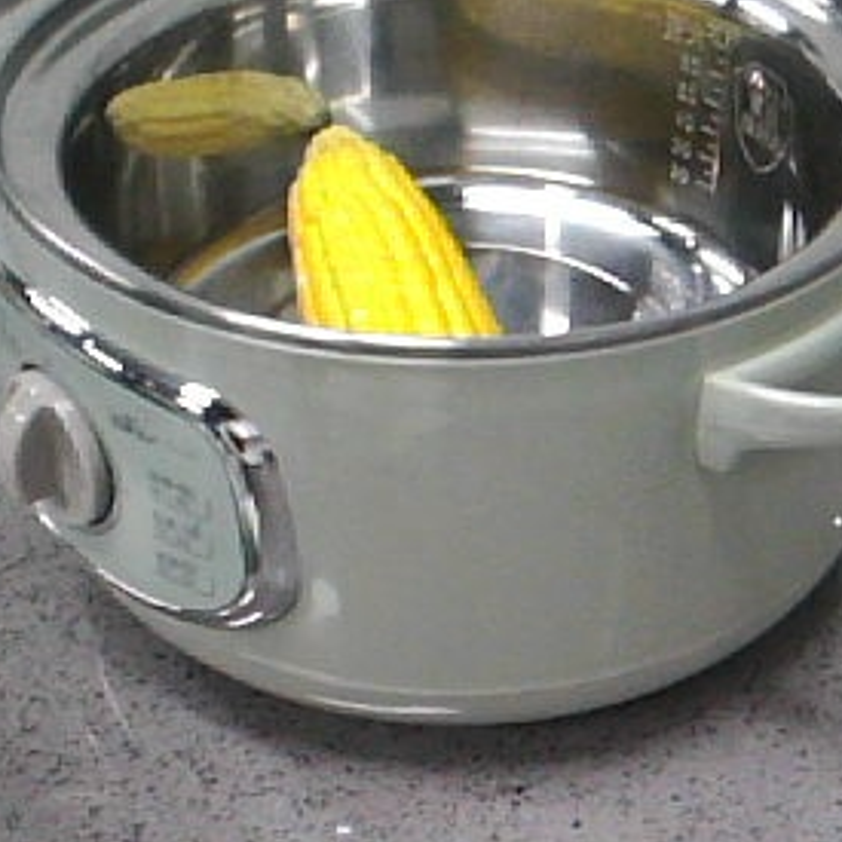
<question>Turn this picture through a full turn: is the corn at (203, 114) then on the left or right of it?</question>
<answer>left</answer>
<question>Quick one: tapping the corn to move it farther from the round knob. right or left side, as seen in the image?</question>
<answer>left</answer>
<question>Suppose the round knob gets flicked horizontally so it leaves the picture as soon as possible. Does it go right or left?</question>
<answer>left</answer>
